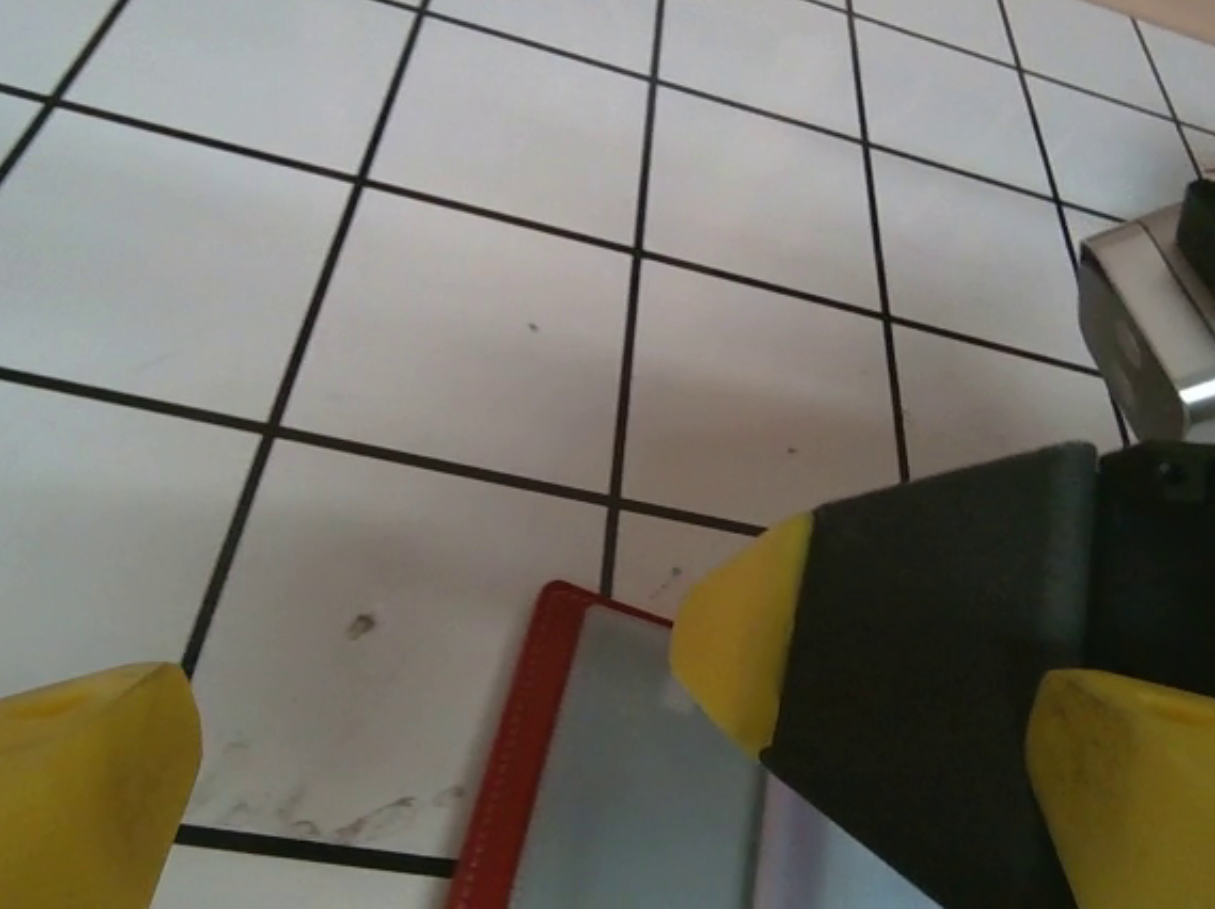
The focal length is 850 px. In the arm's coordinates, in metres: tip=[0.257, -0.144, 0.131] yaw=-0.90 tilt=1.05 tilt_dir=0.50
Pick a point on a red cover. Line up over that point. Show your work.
Red cover: pixel (487, 865)
Going straight down, the gripper lands at: (454, 826)
Error right in the picture: about 0.007 m
Error up in the picture: about -0.008 m
Picture right, in the arm's axes = (cos(yaw), sin(yaw)) = (cos(-0.90), sin(-0.90)) = (0.622, -0.783)
Picture up, in the arm's axes = (-sin(yaw), cos(yaw)) = (0.783, 0.622)
Move = error right * picture right + error up * picture up = 0.007 * (0.622, -0.783) + (-0.008) * (0.783, 0.622) = (-0.002, -0.010) m
Target = tip + move = (0.257, -0.144) + (-0.002, -0.010) = (0.255, -0.154) m
Distance to move = sqrt((-0.002)^2 + (-0.010)^2) = 0.010 m
Lined up already (within 0.02 m)? 0.010 < 0.02, so yes
